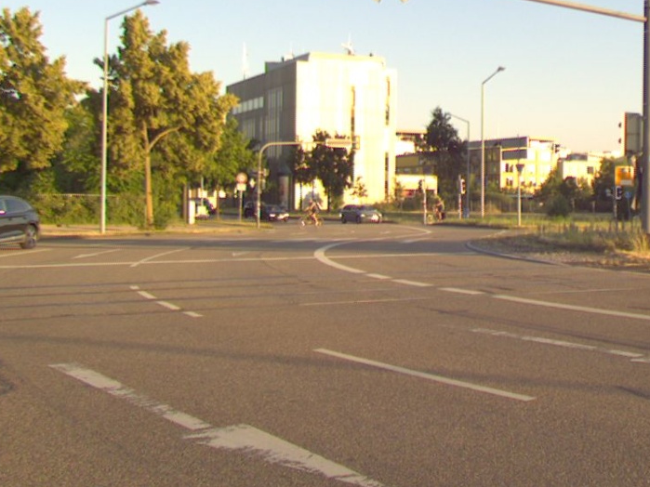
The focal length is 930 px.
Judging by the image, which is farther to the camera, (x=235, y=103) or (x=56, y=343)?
(x=235, y=103)

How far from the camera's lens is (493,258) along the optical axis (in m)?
22.0

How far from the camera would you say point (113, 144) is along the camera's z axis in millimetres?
48522

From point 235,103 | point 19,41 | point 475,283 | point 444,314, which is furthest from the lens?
point 235,103

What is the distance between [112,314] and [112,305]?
4.11 ft

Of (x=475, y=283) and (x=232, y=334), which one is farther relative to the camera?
(x=475, y=283)

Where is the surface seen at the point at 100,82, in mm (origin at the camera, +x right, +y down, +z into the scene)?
(-10932, -7847, 47819)

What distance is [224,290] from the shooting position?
15281 mm

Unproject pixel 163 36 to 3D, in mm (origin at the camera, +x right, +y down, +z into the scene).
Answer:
(-7818, -9964, 46821)

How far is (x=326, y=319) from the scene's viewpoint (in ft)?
36.7

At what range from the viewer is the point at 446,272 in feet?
59.2

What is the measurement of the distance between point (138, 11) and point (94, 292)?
34.4 metres

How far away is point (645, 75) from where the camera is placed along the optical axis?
20.3 metres

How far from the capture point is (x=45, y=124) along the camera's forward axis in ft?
127

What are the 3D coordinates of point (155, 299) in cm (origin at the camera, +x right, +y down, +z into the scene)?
(-241, 78, 1412)

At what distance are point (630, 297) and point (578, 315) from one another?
204 cm

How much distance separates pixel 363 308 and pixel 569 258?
30.8 feet

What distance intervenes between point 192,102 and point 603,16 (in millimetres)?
29691

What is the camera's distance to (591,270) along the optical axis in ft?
57.5

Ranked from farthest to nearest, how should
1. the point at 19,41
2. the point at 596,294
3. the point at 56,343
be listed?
the point at 19,41 > the point at 596,294 > the point at 56,343

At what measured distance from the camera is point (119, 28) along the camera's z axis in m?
47.3

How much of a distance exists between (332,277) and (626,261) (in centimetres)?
659
